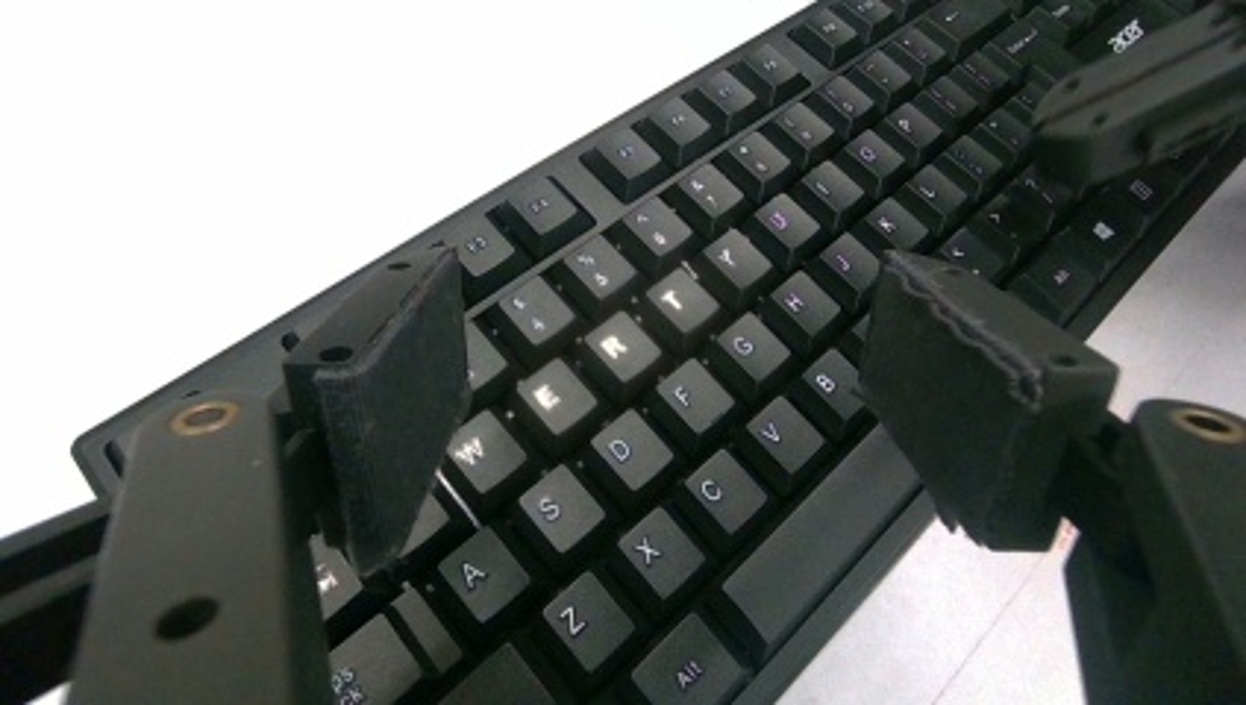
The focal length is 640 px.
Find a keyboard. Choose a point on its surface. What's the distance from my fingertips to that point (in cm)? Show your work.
Where the fingertips would meet: pixel (651, 324), depth ≈ 10.8 cm
Keyboard: pixel (677, 506), depth ≈ 13.4 cm
Ahead = object depth − fingertip depth = 13.4 − 10.8 = 2.6 cm
Right of the fingertips ≈ 0.7 cm
Down from the fingertips ≈ 3.7 cm
Straight-line distance = √(ahead² + right² + down²) = √(2.6² + 0.7² + 3.7²) = 4.6 cm
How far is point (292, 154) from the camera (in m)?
0.181
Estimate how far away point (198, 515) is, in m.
0.060
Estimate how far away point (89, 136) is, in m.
0.176
